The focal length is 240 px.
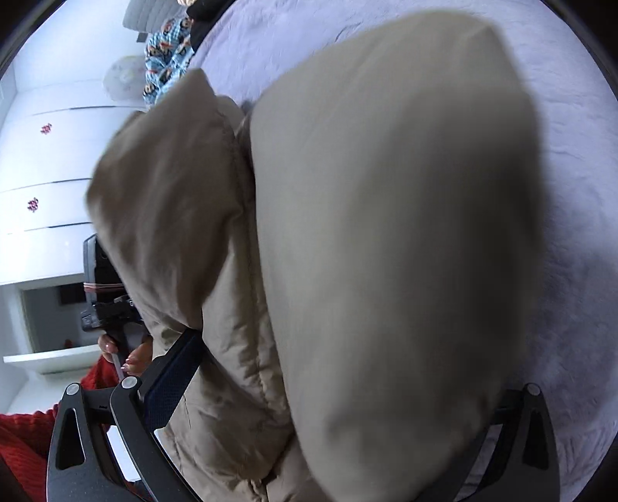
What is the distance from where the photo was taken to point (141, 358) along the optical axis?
0.659ft

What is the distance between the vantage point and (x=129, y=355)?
190mm

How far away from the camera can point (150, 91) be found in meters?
0.555

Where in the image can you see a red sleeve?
(23, 444)

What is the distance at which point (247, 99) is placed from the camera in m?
0.218
